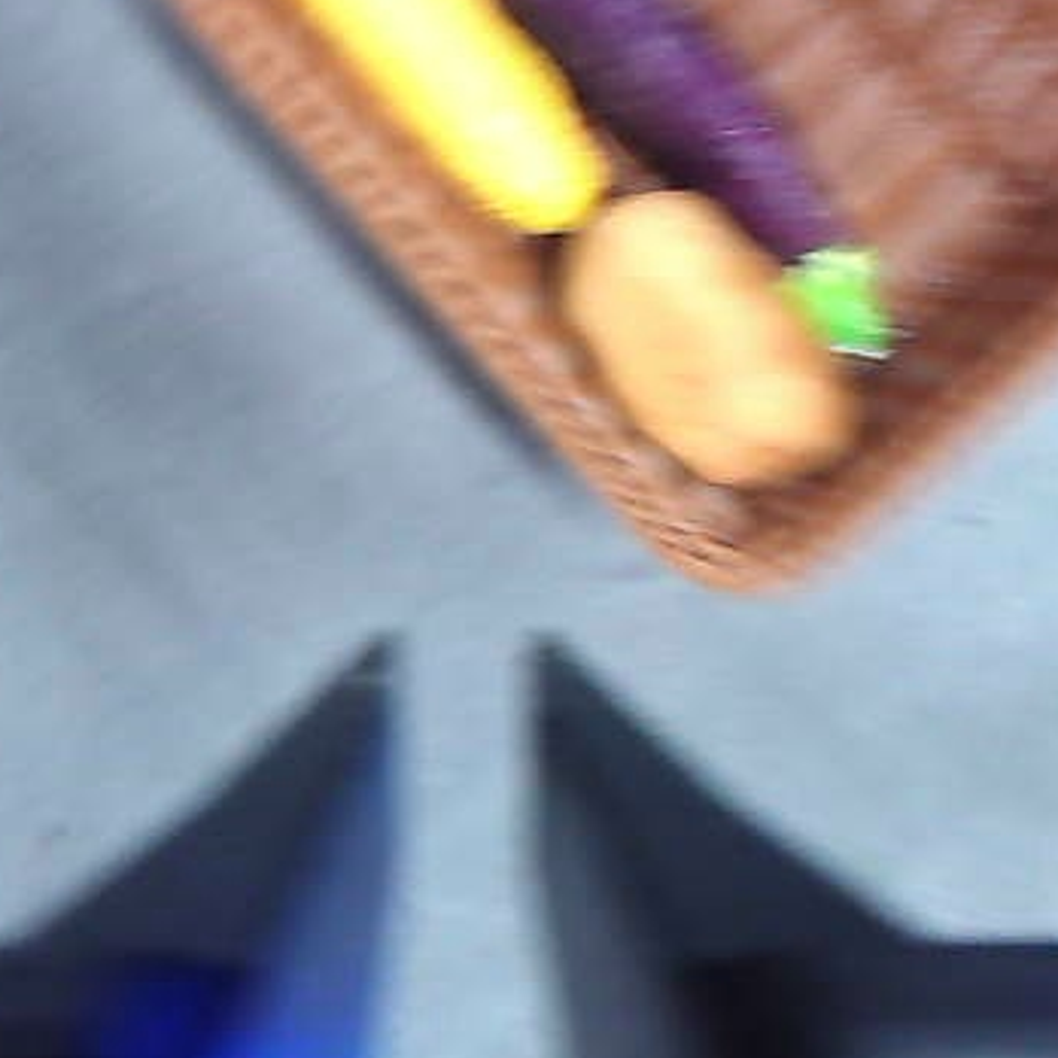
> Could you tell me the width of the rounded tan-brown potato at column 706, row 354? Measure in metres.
0.063 m
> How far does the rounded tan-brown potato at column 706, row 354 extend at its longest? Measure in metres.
0.112 m
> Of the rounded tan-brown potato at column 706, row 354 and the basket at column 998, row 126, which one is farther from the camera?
the basket
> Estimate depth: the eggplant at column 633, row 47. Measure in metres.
0.496 m
